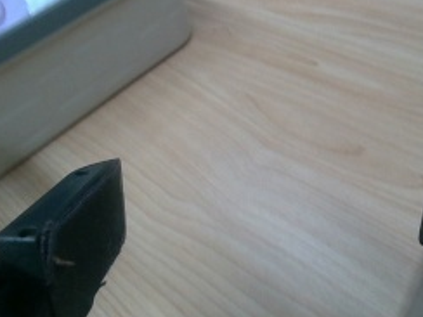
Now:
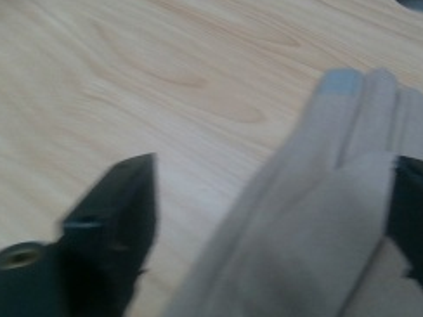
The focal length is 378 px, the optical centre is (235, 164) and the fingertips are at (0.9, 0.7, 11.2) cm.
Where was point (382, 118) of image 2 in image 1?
out of view
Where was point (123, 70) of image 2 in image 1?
[286, 140]
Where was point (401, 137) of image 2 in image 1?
out of view
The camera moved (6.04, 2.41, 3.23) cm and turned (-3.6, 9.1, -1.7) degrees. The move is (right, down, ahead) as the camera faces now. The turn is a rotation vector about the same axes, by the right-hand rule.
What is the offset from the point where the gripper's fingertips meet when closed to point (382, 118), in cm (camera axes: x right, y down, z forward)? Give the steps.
Match in image 1: out of view, so can't triangulate
Estimated depth ≈ 18.2 cm
Right of the camera = (x − centre x) × depth / focal length = (382 − 235) × 18.2 / 378 = 7.1 cm
Down from the camera = (y − centre y) × depth / focal length = (118 − 164) × 18.2 / 378 = -2.2 cm
Offset = (right, down, depth) − fingertips = (7.1, -2.2, 18.2) − (0.9, 0.7, 11.2) = (6.2, -2.9, 7.0) cm
If I closed now, would that point be between the fingertips? no
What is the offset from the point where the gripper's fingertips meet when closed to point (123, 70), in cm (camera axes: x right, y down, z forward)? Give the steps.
Match in image 1: (286, 140)
Lens distortion: small
Corrected for the turn = (286, 140) rotated by (3.6, -9.1, 1.7) degrees = (227, 117)
Parallax in x = 227 − 123 = 104 px
Pixels from centre = 227 − 235 = -8 px
Depth = (focal length × move right − pixels from centre × move ahead) / parallax = (378 × 6.04 − (-8) × 3.23) / 104 = (2283.12 − (-25.84)) / 104 = 2308.96 / 104 = 22.2 cm
Right of the camera = (x − centre x) × depth / focal length = (123 − 235) × 22.2 / 378 = -6.6 cm
Down from the camera = (y − centre y) × depth / focal length = (70 − 164) × 22.2 / 378 = -5.5 cm
Offset = (right, down, depth) − fingertips = (-6.6, -5.5, 22.2) − (0.9, 0.7, 11.2) = (-7.5, -6.2, 11.0) cm
If I closed now, would that point be between the fingertips? no
